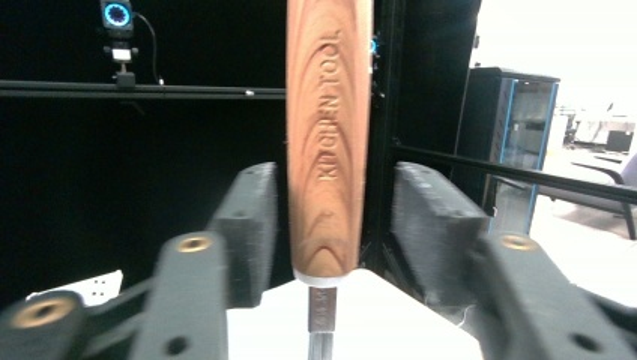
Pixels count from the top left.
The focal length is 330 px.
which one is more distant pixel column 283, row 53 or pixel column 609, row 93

pixel column 609, row 93

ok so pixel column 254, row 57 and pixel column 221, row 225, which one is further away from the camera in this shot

pixel column 254, row 57

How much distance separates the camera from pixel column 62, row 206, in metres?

0.91 m

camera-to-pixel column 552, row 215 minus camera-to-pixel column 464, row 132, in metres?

1.56 m

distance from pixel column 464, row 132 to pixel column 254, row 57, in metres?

0.92 m

